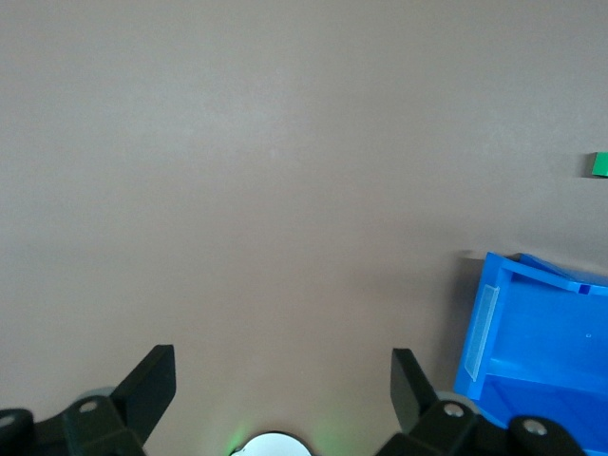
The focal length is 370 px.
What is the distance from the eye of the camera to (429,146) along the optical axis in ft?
1.815

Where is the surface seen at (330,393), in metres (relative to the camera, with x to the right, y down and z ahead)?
(0.040, 0.281, 0.636)

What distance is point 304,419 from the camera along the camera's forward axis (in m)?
0.649

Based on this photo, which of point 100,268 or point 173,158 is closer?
point 173,158

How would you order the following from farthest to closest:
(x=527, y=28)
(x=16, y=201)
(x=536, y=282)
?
(x=16, y=201)
(x=536, y=282)
(x=527, y=28)

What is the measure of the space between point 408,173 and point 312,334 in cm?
30.6

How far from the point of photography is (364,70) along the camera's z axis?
1.783ft

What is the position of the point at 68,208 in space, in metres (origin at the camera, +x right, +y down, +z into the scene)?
(-0.404, -0.040, 0.620)

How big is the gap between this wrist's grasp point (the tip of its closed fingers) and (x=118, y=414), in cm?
7.5

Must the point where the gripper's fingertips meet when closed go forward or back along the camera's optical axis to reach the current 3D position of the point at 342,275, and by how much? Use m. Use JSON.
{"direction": "forward", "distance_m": 0.433}

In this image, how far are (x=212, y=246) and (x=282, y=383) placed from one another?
268 mm

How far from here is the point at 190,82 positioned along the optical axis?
56.7cm

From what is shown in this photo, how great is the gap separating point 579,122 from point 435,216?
24.2 centimetres

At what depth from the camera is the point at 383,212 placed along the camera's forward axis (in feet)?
1.884

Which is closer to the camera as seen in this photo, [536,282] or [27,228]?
[536,282]

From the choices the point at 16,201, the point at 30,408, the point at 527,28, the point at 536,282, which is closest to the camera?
the point at 527,28

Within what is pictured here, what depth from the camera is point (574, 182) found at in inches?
21.41

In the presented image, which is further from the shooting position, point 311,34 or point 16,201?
point 16,201

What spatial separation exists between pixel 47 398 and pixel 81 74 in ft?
1.935

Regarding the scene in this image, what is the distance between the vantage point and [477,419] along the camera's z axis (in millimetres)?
102

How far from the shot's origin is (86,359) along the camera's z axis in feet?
2.191

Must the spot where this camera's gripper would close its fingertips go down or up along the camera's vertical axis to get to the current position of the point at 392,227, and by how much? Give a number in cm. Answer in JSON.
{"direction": "up", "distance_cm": 6.9}

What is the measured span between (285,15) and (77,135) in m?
0.384

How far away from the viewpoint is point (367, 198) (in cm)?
57.3

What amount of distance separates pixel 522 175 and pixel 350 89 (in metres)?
0.288

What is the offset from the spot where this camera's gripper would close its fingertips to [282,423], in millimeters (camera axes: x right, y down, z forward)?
(-33, 280, 491)

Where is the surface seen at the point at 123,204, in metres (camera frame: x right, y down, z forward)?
(-0.305, -0.046, 0.611)
